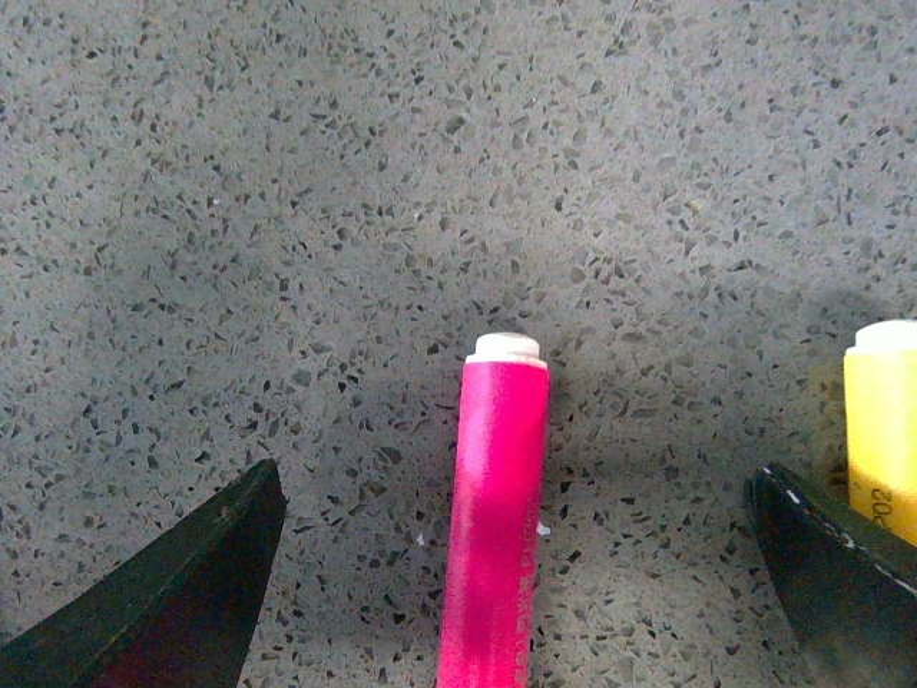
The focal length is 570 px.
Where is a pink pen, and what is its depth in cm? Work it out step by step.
Pixel: (485, 631)
Edges: (454, 508), (538, 515)
Size in pixels = √((538 − 454)² + (515 − 508)²) = 84 px
Physical size ≈ 1.4 cm
Distance from the camera = focal length × physical size / size in pixels = 570 × 1.4 / 84 = 9.5 cm
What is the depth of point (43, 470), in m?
0.115
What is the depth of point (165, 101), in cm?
12.3
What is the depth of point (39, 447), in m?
0.116
